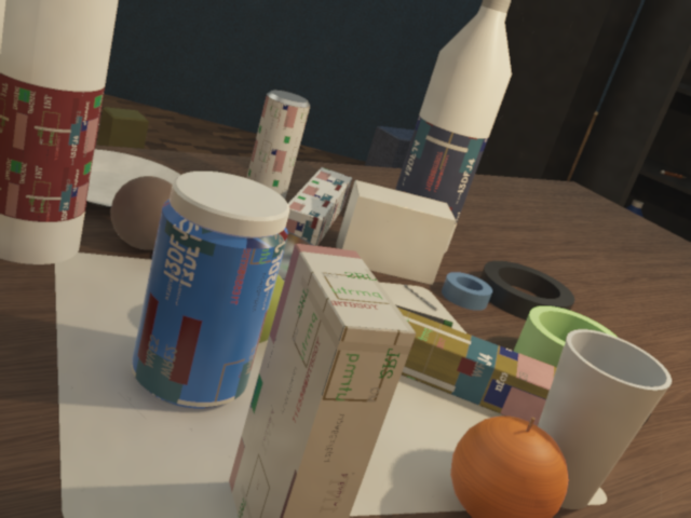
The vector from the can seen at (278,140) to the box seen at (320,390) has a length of 23.1 inches.
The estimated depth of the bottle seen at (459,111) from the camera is 34.2 inches.
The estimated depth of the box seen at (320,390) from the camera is 13.9 inches.
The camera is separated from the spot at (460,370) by 25.0 inches.
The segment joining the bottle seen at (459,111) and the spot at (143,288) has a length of 16.6 inches.
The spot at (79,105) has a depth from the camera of 23.8 inches.
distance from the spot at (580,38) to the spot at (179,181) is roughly 68.7 inches
